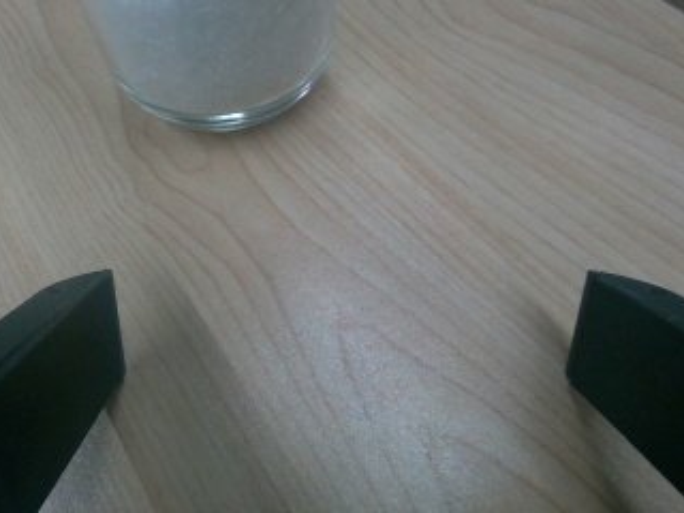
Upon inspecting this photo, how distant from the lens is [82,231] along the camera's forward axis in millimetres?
97

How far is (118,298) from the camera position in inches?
3.57

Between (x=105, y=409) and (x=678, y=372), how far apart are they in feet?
0.294

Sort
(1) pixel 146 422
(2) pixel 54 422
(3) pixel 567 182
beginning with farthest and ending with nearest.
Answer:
(3) pixel 567 182 > (1) pixel 146 422 > (2) pixel 54 422

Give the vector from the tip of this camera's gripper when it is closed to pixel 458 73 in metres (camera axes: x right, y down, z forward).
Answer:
(0.031, -0.055, 0.013)

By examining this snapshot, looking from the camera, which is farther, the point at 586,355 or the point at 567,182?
the point at 567,182

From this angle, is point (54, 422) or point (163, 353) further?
point (163, 353)

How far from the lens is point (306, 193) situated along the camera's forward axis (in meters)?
0.106

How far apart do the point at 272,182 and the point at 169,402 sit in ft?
0.172

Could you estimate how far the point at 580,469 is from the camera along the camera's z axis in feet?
0.277

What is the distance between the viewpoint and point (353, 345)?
0.091 meters

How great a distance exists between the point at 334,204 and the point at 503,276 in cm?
3.9

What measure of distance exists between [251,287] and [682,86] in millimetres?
123

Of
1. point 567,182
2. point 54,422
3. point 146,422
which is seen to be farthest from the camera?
point 567,182

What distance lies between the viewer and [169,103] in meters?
0.096

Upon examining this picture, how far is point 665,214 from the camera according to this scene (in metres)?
0.110

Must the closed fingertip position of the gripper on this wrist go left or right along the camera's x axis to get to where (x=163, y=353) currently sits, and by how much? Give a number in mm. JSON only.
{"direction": "left", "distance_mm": 33}

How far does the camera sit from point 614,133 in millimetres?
119

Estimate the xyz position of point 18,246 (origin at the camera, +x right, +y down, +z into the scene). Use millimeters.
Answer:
(-69, -2, 93)

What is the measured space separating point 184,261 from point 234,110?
0.035m

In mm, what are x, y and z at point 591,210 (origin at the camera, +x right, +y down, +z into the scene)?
(56, -10, 109)

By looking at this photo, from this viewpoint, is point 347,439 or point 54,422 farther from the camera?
point 347,439

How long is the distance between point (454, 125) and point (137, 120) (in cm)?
7.9

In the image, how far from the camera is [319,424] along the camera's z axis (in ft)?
0.274

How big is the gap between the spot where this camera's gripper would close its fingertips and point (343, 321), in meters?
0.021

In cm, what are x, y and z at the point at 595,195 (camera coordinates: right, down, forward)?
(5.8, -1.4, 11.1)

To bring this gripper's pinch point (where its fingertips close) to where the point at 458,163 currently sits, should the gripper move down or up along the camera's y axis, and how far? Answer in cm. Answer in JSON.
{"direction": "up", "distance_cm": 2.9}
